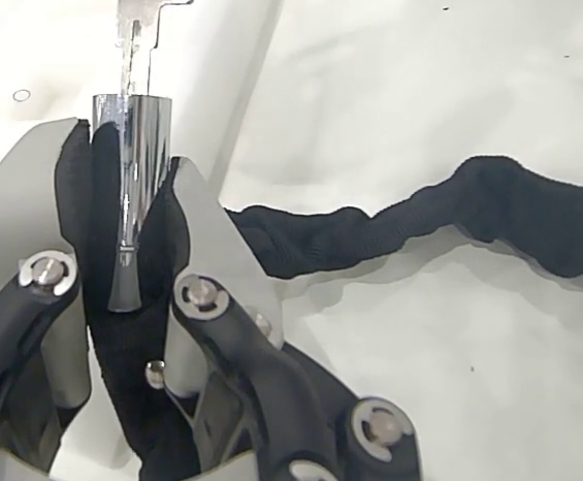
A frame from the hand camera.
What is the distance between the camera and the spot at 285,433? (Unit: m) Around 0.072 m.
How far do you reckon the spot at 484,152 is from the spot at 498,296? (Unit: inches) Around 2.5 in.
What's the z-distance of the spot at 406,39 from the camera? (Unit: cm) Around 26.8 cm.
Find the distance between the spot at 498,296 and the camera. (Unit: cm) Around 19.1 cm.
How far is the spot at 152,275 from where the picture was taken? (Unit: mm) Around 106 mm.
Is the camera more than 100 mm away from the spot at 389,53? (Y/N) Y.
